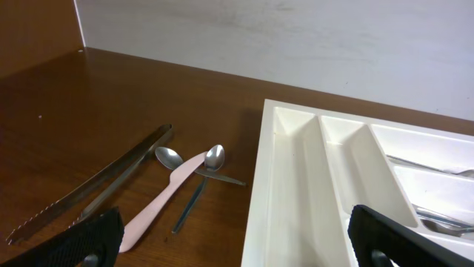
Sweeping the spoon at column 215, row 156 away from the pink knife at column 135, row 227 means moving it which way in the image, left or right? right
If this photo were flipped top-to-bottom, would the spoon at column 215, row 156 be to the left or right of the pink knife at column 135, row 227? right
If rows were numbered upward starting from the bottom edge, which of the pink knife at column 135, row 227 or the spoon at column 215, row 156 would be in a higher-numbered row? the spoon
